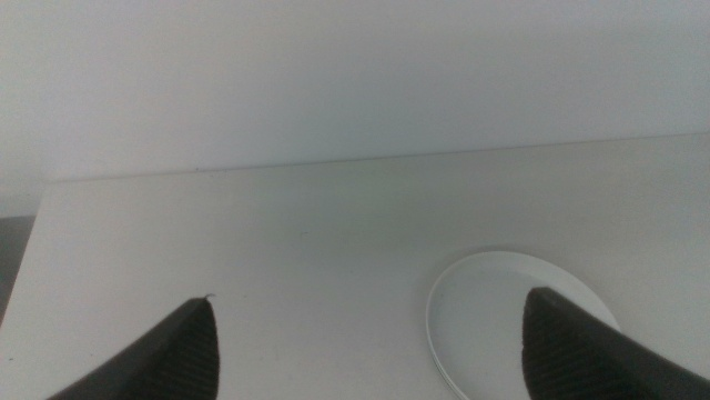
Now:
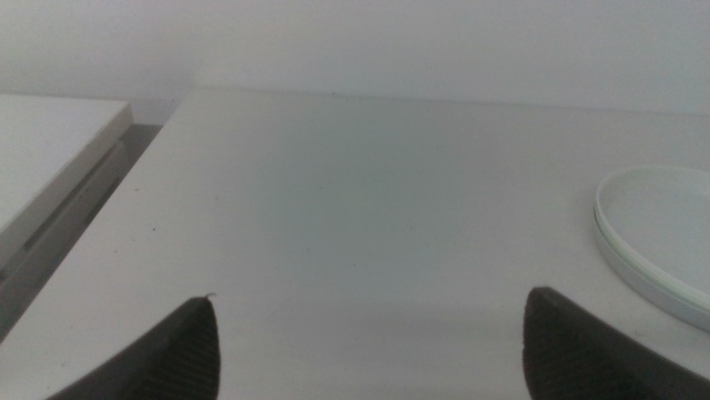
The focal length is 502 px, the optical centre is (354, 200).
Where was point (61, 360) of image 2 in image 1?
out of view
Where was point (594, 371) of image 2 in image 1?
on the gripper
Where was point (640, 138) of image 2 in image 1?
[483, 192]
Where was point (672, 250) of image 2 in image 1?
[494, 338]
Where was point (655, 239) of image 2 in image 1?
[482, 327]
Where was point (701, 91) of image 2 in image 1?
[536, 131]
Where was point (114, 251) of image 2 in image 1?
out of view
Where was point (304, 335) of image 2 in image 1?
out of view
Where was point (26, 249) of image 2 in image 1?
out of view
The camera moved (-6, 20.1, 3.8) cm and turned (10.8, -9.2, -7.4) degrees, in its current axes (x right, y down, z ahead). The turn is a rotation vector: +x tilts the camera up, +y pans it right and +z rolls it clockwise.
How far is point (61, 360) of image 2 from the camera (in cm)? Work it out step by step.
In image 1: out of view, so can't triangulate
Depth ≈ 28.5 cm
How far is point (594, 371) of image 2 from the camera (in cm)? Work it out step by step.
In image 1: it moves with the camera, so can't triangulate
Depth ≈ 8.8 cm
